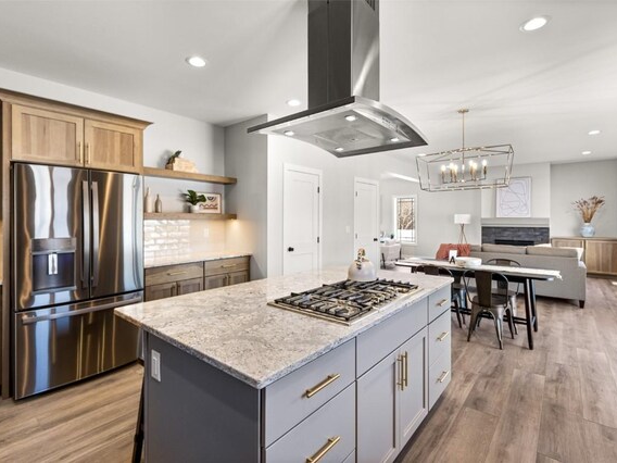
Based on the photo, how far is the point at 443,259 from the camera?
694 cm

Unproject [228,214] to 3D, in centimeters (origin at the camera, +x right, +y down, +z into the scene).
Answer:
(-105, -22, 440)

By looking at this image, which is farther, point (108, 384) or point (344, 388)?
point (108, 384)

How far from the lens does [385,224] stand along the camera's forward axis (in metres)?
11.0

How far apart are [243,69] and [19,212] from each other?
6.87 ft

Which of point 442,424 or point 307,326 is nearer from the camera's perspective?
point 307,326

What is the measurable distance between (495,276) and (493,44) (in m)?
2.41

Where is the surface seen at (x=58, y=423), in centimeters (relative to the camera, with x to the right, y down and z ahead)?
(-170, 130, 228)

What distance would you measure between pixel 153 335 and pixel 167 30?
6.95ft

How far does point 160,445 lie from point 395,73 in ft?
10.5

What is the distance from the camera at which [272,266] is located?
4.19 m

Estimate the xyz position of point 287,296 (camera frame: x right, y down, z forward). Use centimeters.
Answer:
(-12, 38, 195)

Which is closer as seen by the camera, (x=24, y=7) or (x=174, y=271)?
(x=24, y=7)

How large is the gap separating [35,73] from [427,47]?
11.1 feet

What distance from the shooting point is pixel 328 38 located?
6.45ft

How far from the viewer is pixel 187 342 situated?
4.04 ft

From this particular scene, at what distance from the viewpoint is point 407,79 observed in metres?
3.19

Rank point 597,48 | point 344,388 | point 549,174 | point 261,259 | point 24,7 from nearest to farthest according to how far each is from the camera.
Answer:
point 344,388 → point 24,7 → point 597,48 → point 261,259 → point 549,174

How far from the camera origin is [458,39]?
2487 millimetres

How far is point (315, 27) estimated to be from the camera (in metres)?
2.04

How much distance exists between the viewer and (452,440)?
2.06 m

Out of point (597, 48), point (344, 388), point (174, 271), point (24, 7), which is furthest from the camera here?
point (174, 271)

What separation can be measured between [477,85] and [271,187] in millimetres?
2466
